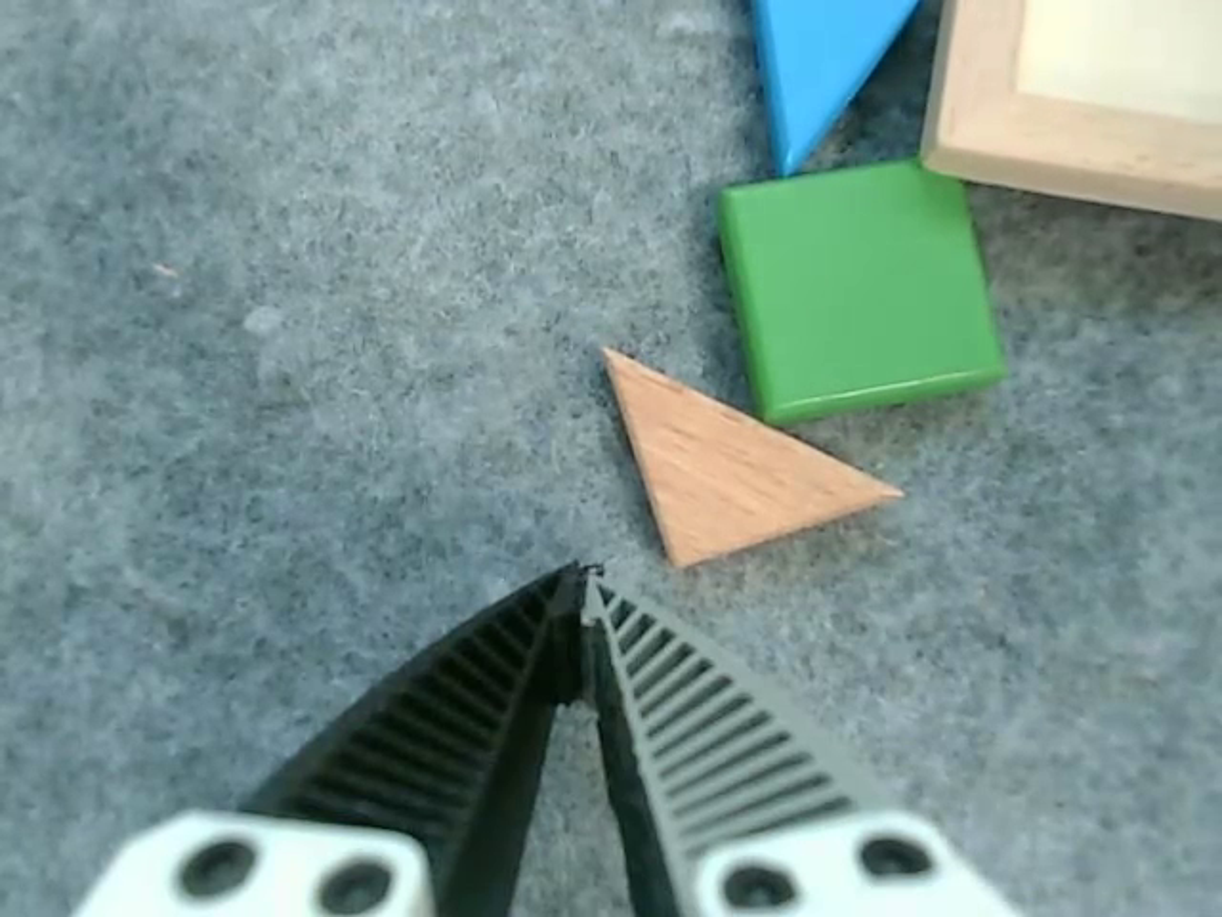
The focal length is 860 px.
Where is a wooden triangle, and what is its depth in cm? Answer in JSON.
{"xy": [736, 465], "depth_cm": 12.6}
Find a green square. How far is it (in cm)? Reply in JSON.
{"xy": [860, 287], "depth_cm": 12.6}
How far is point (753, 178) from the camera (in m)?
0.137
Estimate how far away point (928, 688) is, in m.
0.131
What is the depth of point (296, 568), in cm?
13.7
